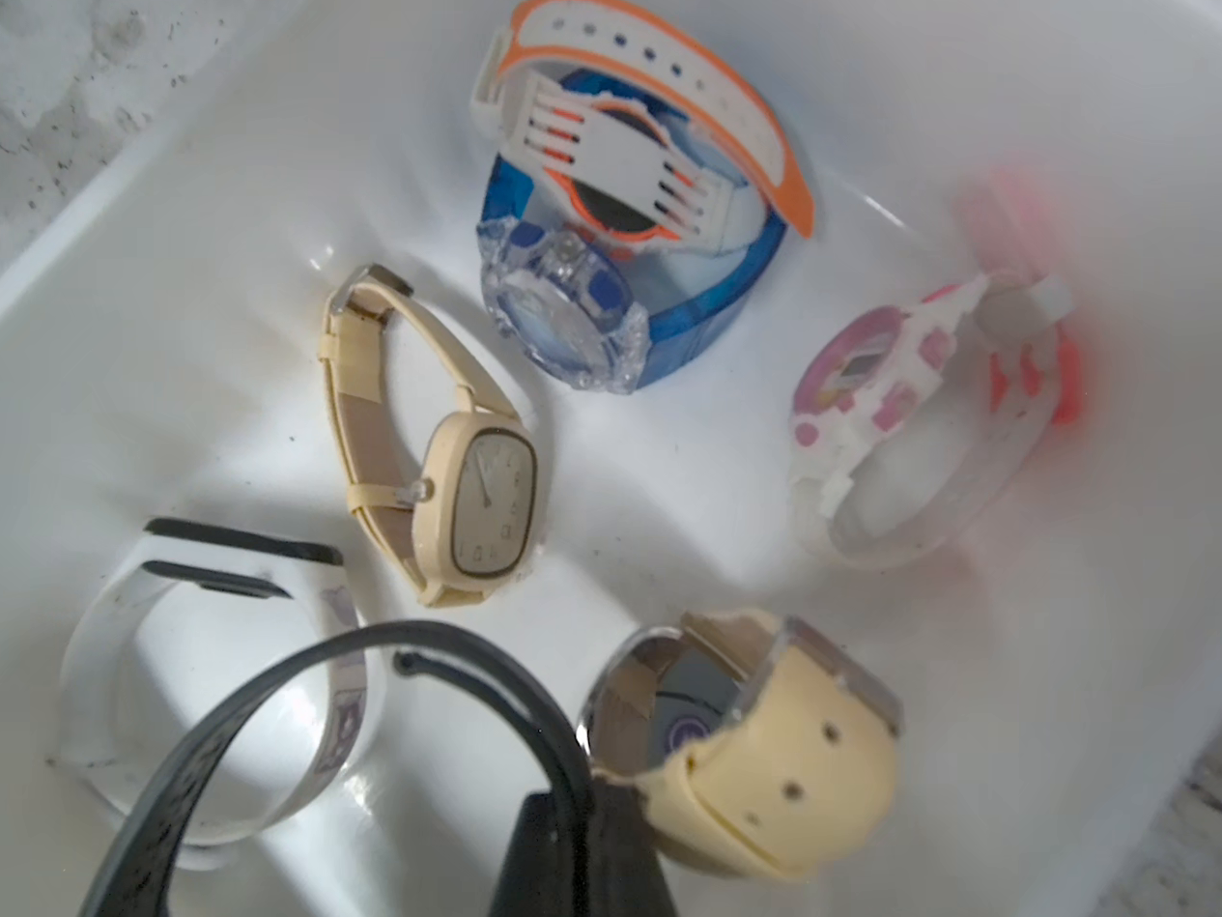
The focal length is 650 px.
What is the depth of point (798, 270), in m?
0.152
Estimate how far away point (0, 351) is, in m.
0.106
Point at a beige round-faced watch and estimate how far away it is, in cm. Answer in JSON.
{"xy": [449, 521], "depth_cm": 12.3}
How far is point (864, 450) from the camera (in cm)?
12.1
